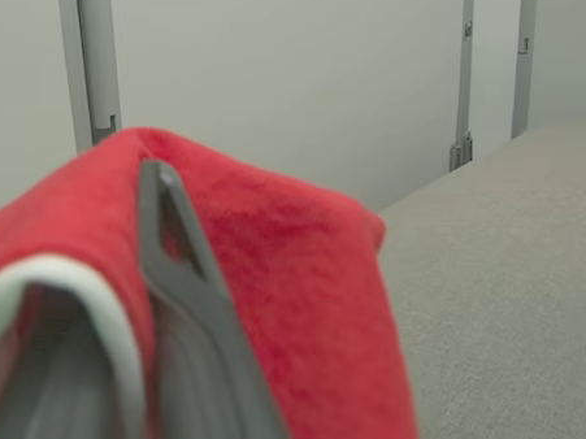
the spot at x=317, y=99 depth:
1.136 m
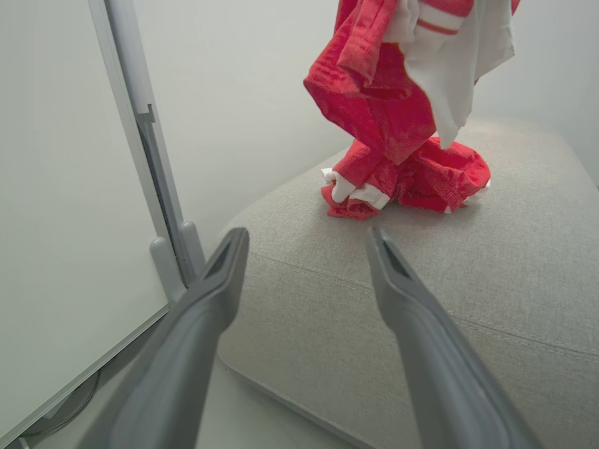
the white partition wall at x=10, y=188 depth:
0.434 m
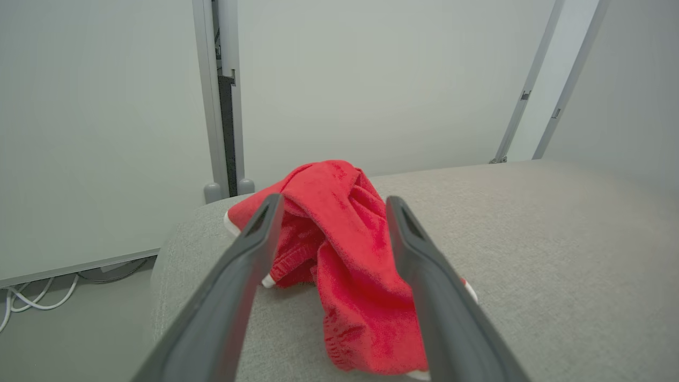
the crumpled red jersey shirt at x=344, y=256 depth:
0.153 m
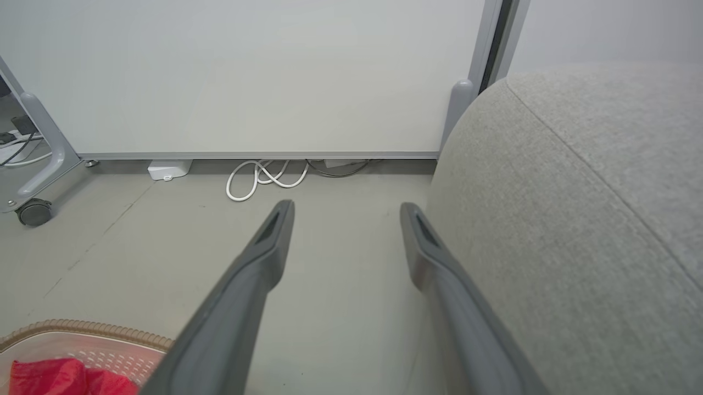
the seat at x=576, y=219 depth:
0.129 m
